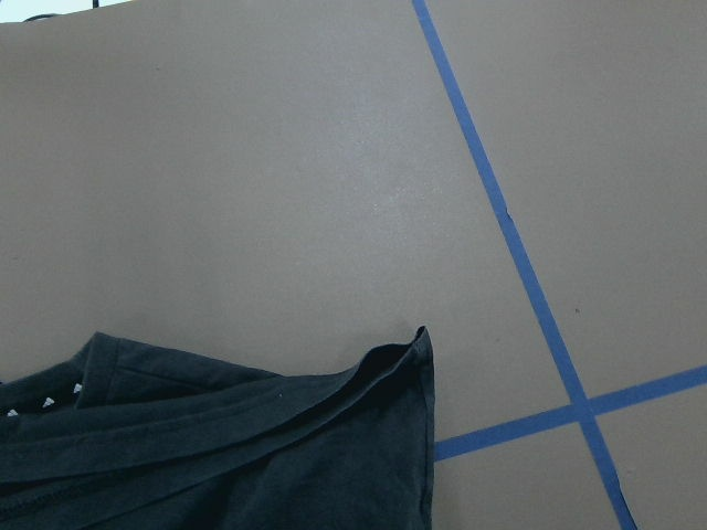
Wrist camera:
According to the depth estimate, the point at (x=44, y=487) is 0.285 meters from the camera.
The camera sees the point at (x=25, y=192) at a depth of 0.355 meters.
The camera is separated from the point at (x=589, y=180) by 0.355 meters.
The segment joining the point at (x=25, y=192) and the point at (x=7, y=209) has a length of 0.016 meters.
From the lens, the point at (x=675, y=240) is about 0.337 meters away.
